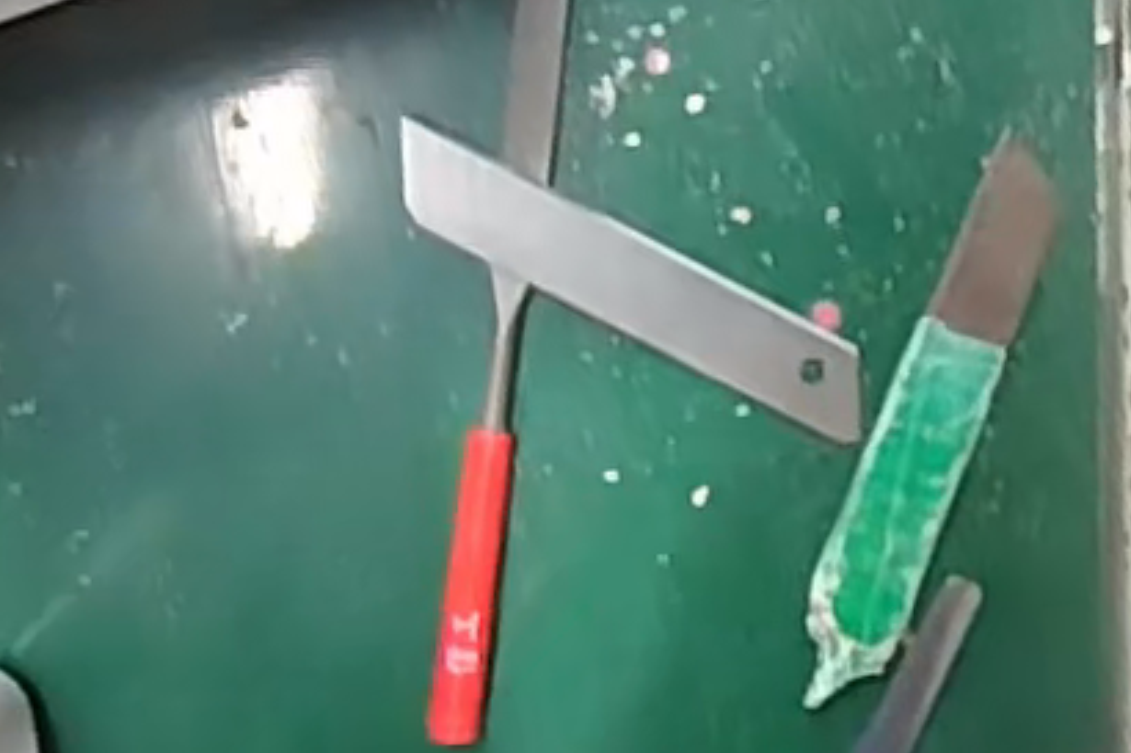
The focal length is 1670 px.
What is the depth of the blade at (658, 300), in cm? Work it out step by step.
Opposite edges: (402, 172), (863, 402)
Physical span ≈ 9.9 cm
Span in pixels = √((863 - 402)² + (402 - 172)²) = 515 px
Depth = focal length · physical span / span in pixels = 1670 · 9.9 / 515 = 32.1 cm
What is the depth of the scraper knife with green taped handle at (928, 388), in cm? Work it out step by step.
Opposite edges: (1031, 147), (818, 710)
Physical span ≈ 11.7 cm
Span in pixels = √((1031 - 818)² + (710 - 147)²) = 602 px
Depth = focal length · physical span / span in pixels = 1670 · 11.7 / 602 = 32.5 cm
